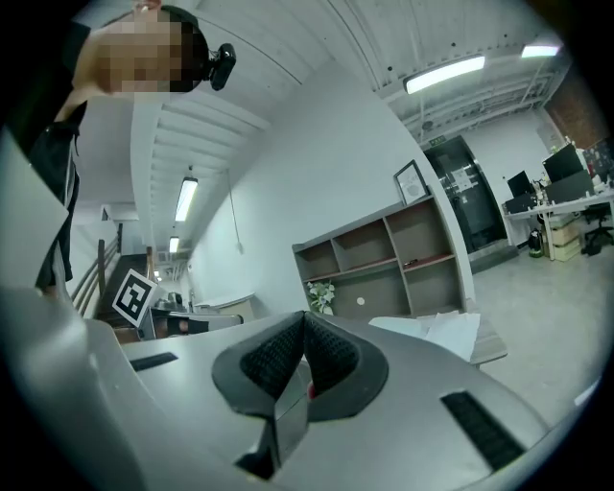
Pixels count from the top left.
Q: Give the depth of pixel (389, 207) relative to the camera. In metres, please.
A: That's 0.733 metres.
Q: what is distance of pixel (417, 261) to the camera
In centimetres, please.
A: 64.7 centimetres, roughly.
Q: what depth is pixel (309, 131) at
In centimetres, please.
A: Somewhere near 102.7 centimetres.
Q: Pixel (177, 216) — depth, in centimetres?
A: Around 185.3 centimetres.
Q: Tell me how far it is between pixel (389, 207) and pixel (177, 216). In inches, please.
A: ~110.0 inches
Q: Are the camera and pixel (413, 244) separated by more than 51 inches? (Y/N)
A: N
